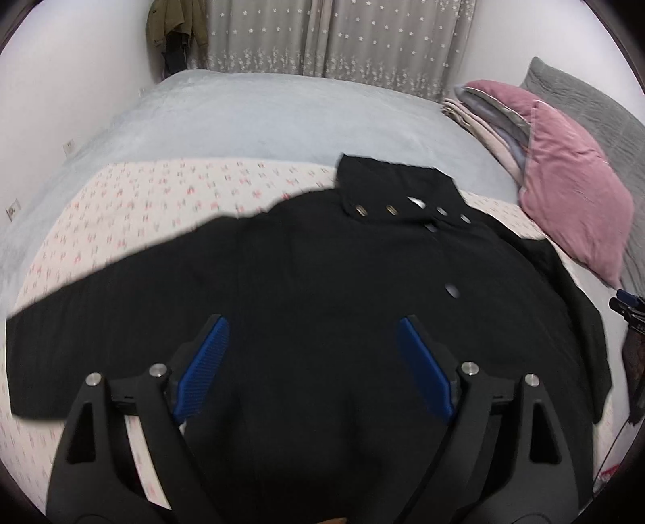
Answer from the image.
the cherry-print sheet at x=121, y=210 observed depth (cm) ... 31
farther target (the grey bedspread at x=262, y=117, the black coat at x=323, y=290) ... grey bedspread
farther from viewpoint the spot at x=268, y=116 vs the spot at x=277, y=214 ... spot at x=268, y=116
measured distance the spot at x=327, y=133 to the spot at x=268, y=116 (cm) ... 17
